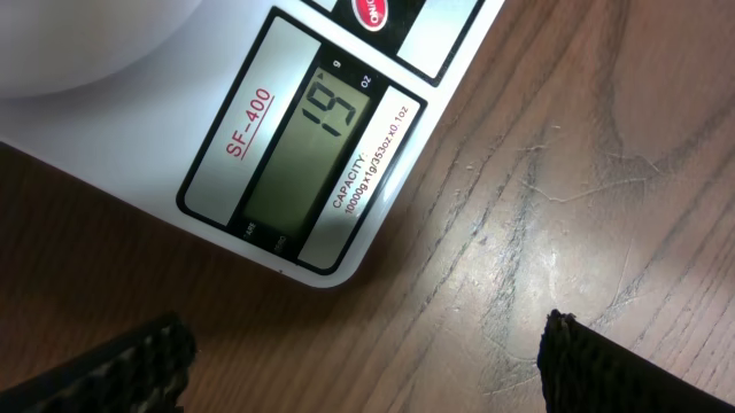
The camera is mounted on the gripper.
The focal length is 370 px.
Side to side, the width of the display near column 323, row 124 is about 2.0 cm.
Taking its longest dimension, the display near column 323, row 124 measures about 5.3 cm.
Measured from the camera, the display near column 323, row 124 is 12.0 cm away.
